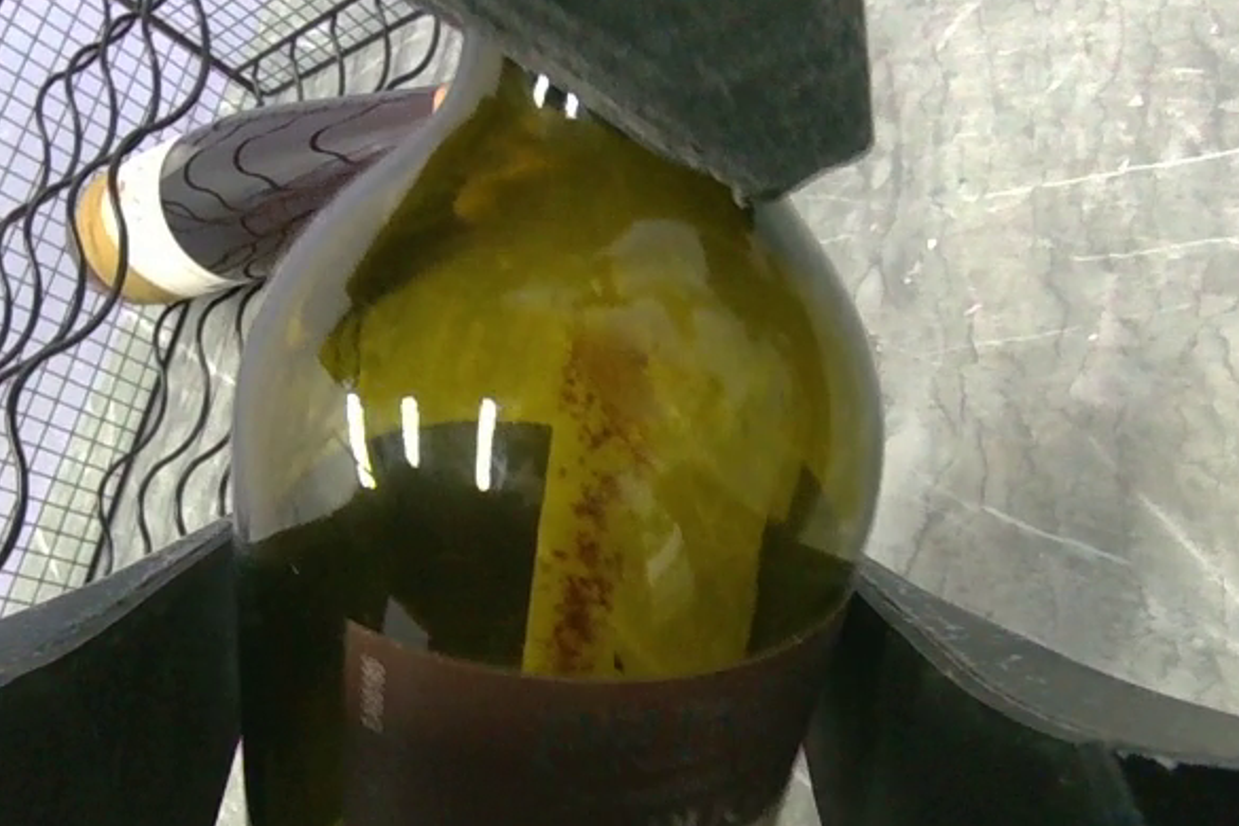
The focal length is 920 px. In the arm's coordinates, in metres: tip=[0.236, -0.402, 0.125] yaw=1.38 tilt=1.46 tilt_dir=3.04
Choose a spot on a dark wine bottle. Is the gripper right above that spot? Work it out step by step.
Dark wine bottle: pixel (560, 420)
Spot straight below the gripper: (810, 680)
Gap right in the picture ≈ 0.049 m (measured in the arm's xy plane; from this camera angle, the point appears left of the landing spot)
Gap up in the picture ≈ -0.021 m (measured in the arm's xy plane; from this camera angle, the point appears above the landing spot)
Picture right, in the arm's axes = (cos(yaw), sin(yaw)) = (cos(1.38), sin(1.38)) = (0.190, 0.982)
Picture up, in the arm's axes = (-sin(yaw), cos(yaw)) = (-0.982, 0.190)
Move = gap right × picture right + gap up × picture up = 0.049 × (0.190, 0.982) + (-0.021) × (-0.982, 0.190) = (0.030, 0.044) m
Goal = tip + move = (0.236, -0.402) + (0.030, 0.044) = (0.266, -0.358) m
Length of the move = √(0.030² + 0.044²) = 0.053 m
Lined up (within 0.02 m)? 0.053 ≥ 0.02, so no
